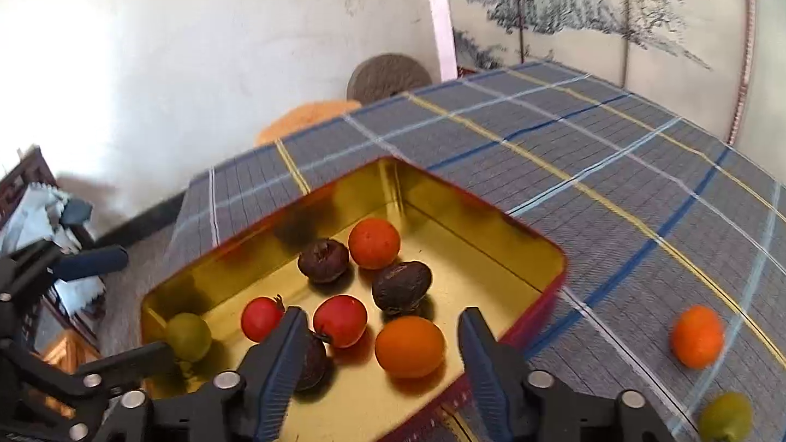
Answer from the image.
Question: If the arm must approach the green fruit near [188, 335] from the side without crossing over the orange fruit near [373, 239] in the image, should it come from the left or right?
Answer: left

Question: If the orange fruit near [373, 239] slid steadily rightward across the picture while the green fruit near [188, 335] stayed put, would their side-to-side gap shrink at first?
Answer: no

